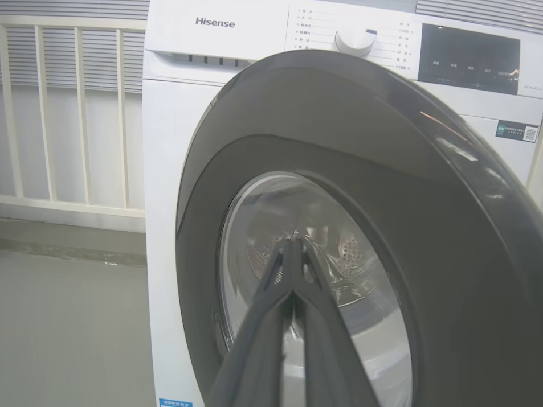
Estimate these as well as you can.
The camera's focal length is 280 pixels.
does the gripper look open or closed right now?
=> it looks closed, with the finger tips together.
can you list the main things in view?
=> washing machine, railing, floor, gripper
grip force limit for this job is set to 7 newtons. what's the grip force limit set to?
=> the grip force limit is 7 newtons.
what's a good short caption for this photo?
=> gripper facing a front-load washing machine
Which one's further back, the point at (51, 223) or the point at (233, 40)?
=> point at (51, 223)
